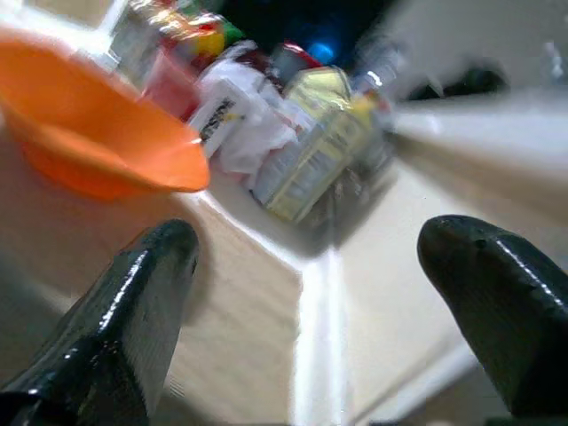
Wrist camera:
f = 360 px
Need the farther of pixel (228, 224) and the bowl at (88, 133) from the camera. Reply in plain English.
Of pixel (228, 224) and the bowl at (88, 133), the one farther from the camera is pixel (228, 224).

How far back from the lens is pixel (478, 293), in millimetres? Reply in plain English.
The camera sees pixel (478, 293) at a depth of 78 millimetres.

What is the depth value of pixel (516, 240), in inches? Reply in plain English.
The distance from the camera to pixel (516, 240) is 3 inches.

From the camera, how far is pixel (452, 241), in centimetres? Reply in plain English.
Pixel (452, 241) lies at roughly 9 centimetres from the camera.

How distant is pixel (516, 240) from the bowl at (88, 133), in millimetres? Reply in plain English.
In the real scene, the bowl at (88, 133) and pixel (516, 240) are separated by 362 millimetres, point to point.

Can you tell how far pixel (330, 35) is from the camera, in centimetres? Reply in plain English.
In this image, the depth of pixel (330, 35) is roughly 81 centimetres.

